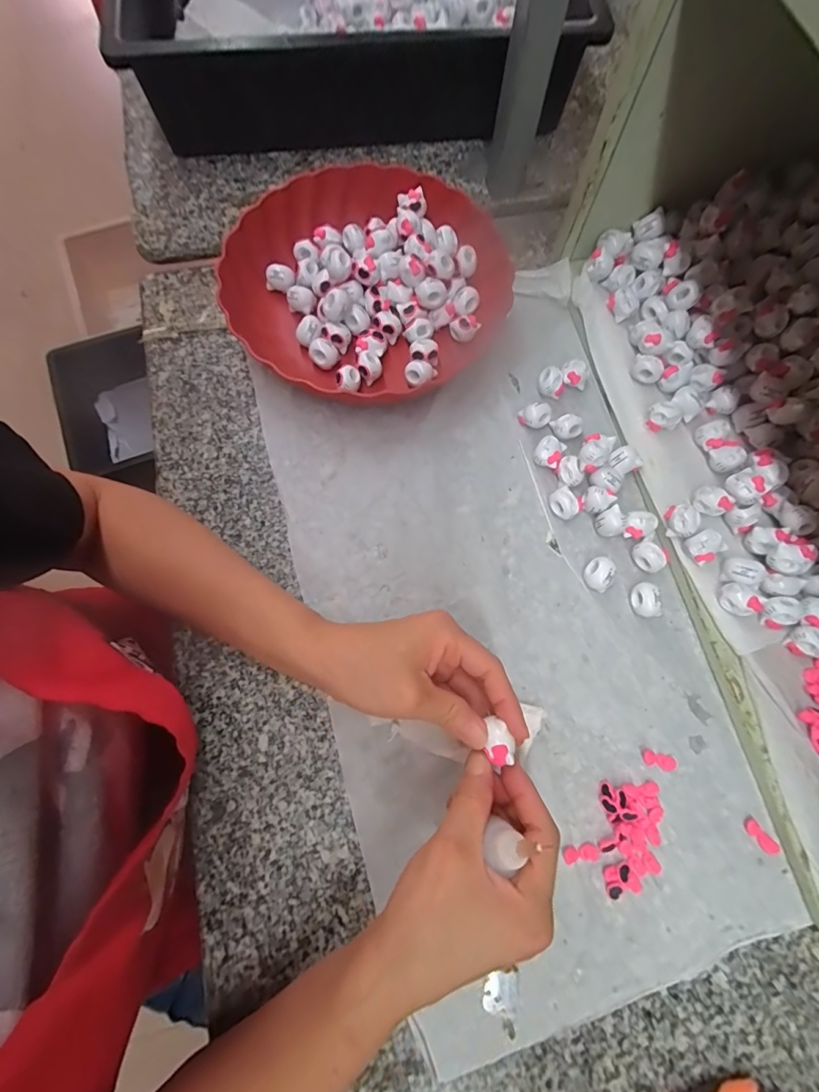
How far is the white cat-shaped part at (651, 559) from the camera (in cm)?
35.4
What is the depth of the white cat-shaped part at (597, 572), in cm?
35.0
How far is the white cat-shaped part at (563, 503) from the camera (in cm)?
36.7
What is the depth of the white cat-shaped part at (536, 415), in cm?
38.8
